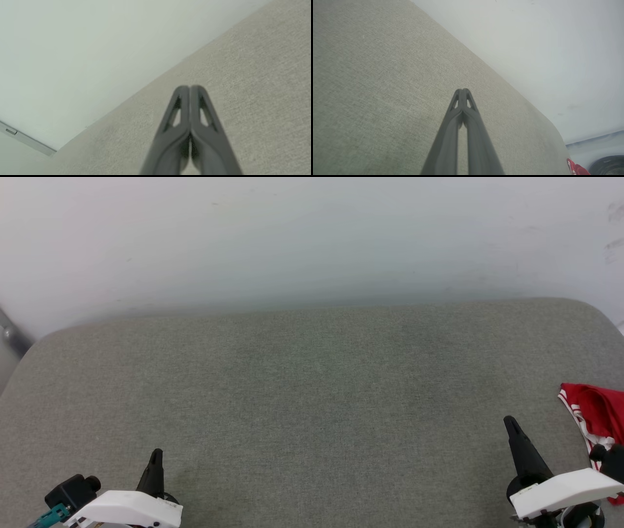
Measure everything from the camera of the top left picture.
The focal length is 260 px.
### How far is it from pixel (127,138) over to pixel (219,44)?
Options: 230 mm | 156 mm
230 mm

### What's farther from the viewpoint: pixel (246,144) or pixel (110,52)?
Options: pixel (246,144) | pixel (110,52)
pixel (110,52)

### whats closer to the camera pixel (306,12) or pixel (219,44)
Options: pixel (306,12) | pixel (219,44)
pixel (306,12)

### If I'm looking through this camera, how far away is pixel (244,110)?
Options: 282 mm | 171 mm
282 mm

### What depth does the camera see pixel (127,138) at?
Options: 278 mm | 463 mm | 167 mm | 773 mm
463 mm

